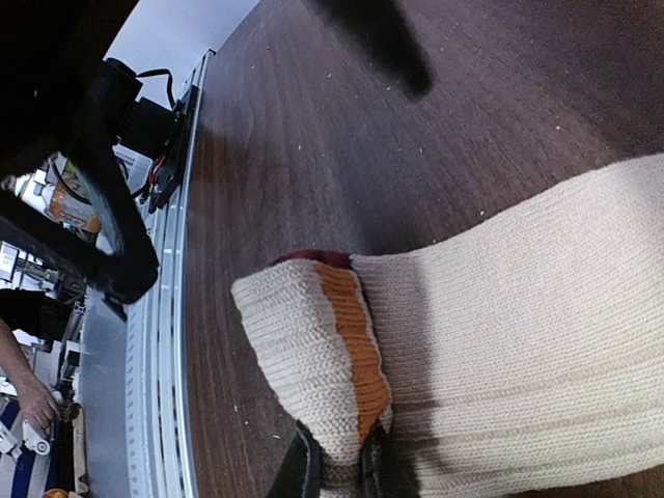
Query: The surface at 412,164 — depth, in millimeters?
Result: 123 mm.
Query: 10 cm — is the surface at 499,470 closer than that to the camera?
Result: Yes.
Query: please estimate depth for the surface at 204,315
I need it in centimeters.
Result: 19.8 cm.
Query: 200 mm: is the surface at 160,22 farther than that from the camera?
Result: Yes.
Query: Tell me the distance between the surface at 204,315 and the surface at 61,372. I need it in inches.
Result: 26.4 in.
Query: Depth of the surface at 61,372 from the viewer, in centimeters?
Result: 56.2 cm.
